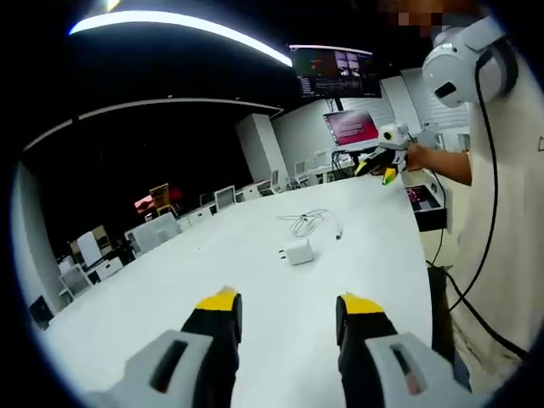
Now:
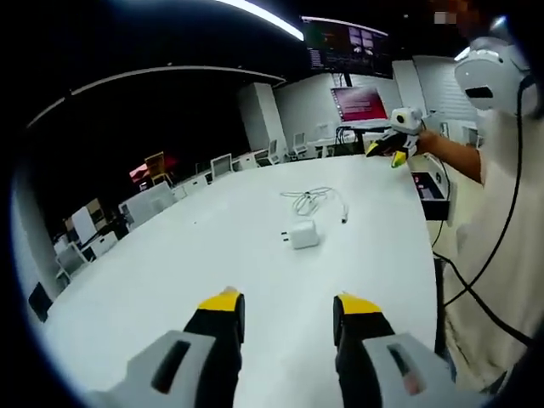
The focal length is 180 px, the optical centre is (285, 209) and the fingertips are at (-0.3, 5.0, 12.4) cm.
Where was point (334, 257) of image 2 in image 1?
[329, 270]
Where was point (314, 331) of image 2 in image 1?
[314, 340]
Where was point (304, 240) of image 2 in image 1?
[300, 256]
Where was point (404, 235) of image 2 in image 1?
[396, 244]
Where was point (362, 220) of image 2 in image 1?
[357, 235]
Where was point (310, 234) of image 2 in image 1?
[305, 251]
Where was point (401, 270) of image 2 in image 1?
[394, 276]
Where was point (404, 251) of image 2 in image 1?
[396, 258]
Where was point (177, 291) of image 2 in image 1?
[179, 308]
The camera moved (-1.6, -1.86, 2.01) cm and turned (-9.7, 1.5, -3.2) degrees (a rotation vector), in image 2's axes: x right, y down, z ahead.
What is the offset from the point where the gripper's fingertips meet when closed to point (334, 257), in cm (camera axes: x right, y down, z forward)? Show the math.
In image 1: (329, 270)
Lens distortion: too large to triangulate
Estimated depth ≈ 24.1 cm
Right of the camera ≈ 7.0 cm
Down from the camera ≈ 6.9 cm
From the fingertips = (right, down, depth) − fingertips = (7.0, 6.9, 24.1) − (-0.3, 5.0, 12.4) = (7.3, 1.9, 11.7) cm
Would closing now pinch that exact spot? no
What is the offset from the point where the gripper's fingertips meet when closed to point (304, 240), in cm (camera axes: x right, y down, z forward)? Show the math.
In image 1: (300, 256)
Lens distortion: too large to triangulate
Estimated depth ≈ 27.3 cm
Right of the camera = (x − centre x) × depth / focal length = (304 − 285) × 27.3 / 180 = 2.9 cm
Down from the camera = (y − centre y) × depth / focal length = (240 − 209) × 27.3 / 180 = 4.7 cm
From the fingertips = (right, down, depth) − fingertips = (2.9, 4.7, 27.3) − (-0.3, 5.0, 12.4) = (3.2, -0.3, 14.9) cm
Would closing now pinch that exact spot? no
